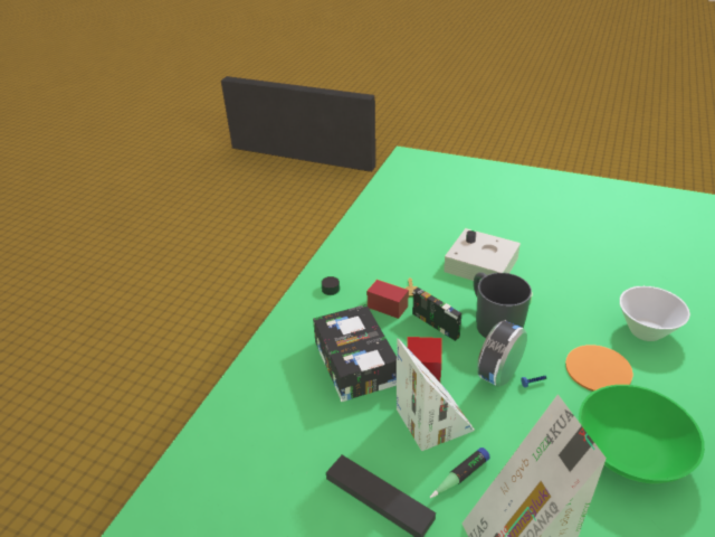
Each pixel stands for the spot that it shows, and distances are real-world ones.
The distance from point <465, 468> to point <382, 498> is 10 cm.
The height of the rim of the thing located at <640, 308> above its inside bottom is 4 cm.
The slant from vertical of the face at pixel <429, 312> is 0 degrees.
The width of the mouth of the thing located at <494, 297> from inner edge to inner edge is 7 cm.
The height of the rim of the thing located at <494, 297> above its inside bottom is 7 cm.
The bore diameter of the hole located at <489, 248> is 3 cm.
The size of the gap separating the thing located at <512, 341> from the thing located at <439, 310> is 6 cm.
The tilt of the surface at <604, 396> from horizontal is 64 degrees.
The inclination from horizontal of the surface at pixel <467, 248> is 1 degree.
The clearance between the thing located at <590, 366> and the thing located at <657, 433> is 3 cm.
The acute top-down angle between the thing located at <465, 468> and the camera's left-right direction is 39 degrees.
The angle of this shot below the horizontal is 38 degrees.
